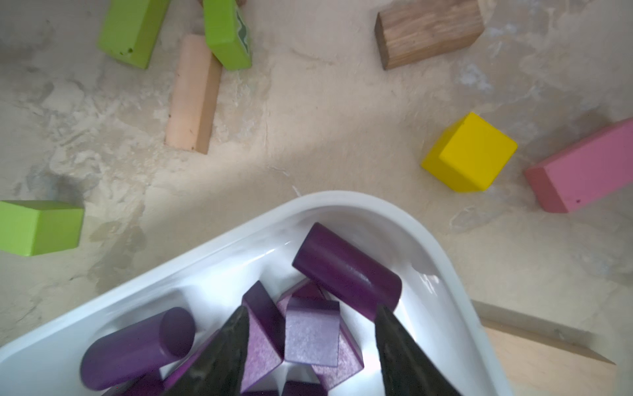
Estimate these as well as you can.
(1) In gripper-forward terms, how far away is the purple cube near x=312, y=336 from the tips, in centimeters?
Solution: 2.0 cm.
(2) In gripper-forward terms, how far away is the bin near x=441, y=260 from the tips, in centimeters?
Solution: 0.6 cm.
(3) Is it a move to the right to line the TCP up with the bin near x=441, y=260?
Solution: Yep.
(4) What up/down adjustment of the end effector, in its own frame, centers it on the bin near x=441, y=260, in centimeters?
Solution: Up: 2.7 cm.
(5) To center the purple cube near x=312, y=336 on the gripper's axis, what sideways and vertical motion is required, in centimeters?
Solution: Left: 0.1 cm, then down: 3.8 cm.
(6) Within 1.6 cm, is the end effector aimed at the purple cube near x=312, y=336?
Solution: Nope.
